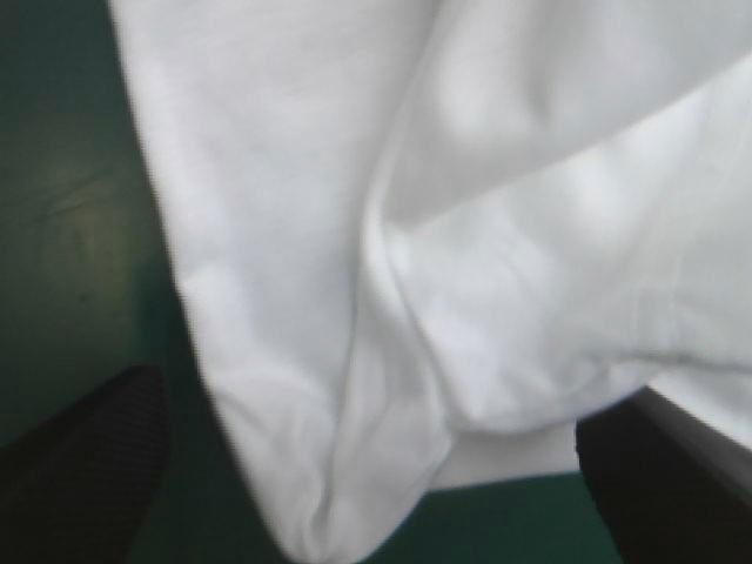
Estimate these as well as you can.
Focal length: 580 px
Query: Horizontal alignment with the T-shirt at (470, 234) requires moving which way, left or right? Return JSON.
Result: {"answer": "right"}
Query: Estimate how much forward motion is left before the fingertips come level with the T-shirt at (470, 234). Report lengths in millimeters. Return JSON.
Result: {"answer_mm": 8}
